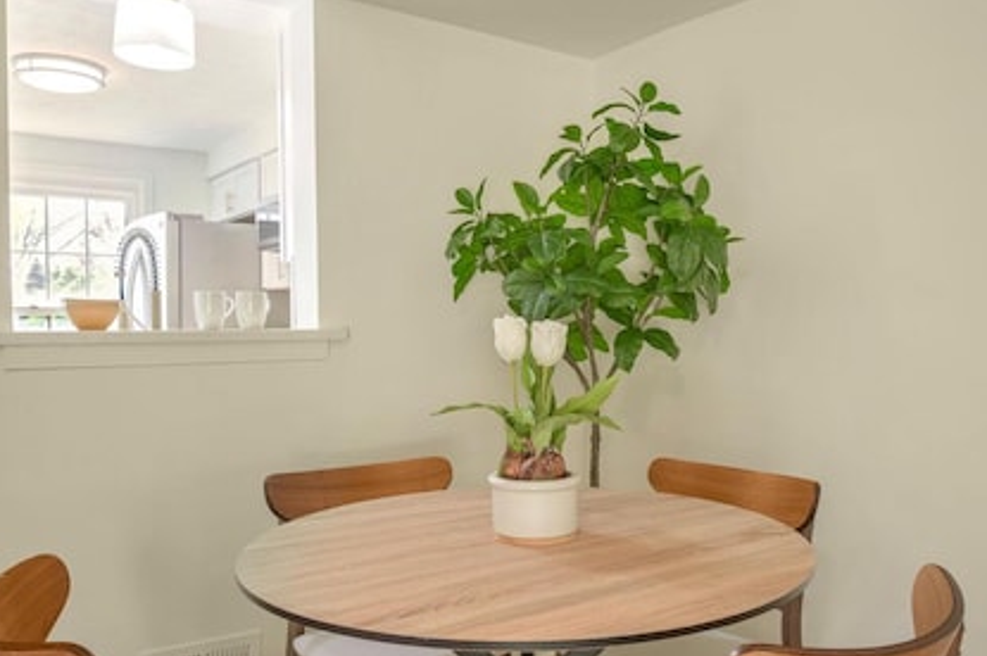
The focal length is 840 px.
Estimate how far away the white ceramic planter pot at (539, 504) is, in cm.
156.8
